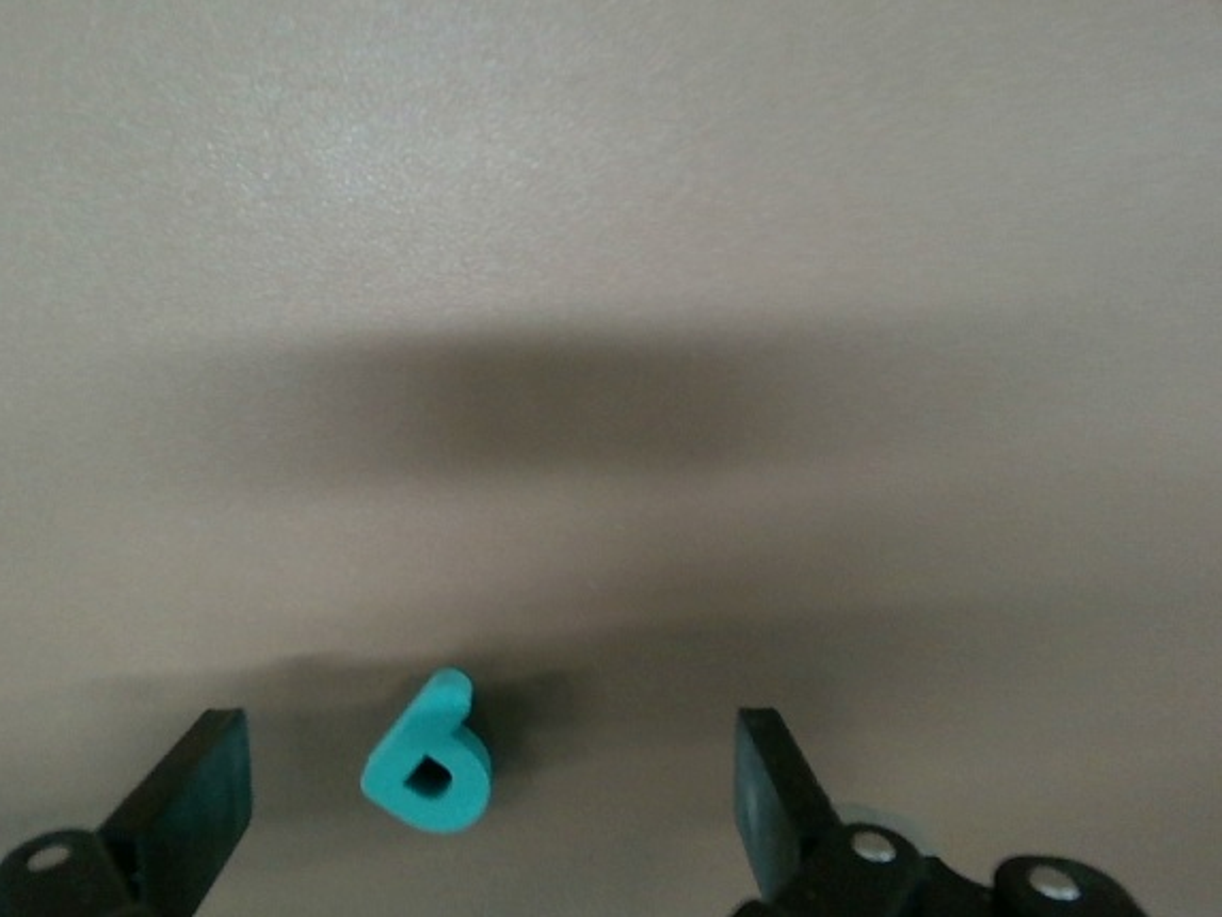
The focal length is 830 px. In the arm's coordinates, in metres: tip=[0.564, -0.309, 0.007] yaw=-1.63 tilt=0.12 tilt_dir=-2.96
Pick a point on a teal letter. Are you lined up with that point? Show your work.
Teal letter: pixel (431, 768)
Spot straight below the gripper: (496, 680)
Error right in the picture ≈ -0.015 m
Error up in the picture ≈ -0.019 m
Picture right, in the arm's axes = (cos(yaw), sin(yaw)) = (cos(-1.63), sin(-1.63)) = (-0.059, -0.998)
Picture up, in the arm's axes = (-sin(yaw), cos(yaw)) = (0.998, -0.059)
Move = error right · picture right + error up · picture up = -0.015 · (-0.059, -0.998) + (-0.019) · (0.998, -0.059) = (-0.018, 0.016) m
New position = tip + move = (0.564, -0.309) + (-0.018, 0.016) = (0.546, -0.293) m
Distance to move = √((-0.018)² + 0.016²) = 0.024 m
Lined up (within 0.02 m)? 0.024 ≥ 0.02, so no
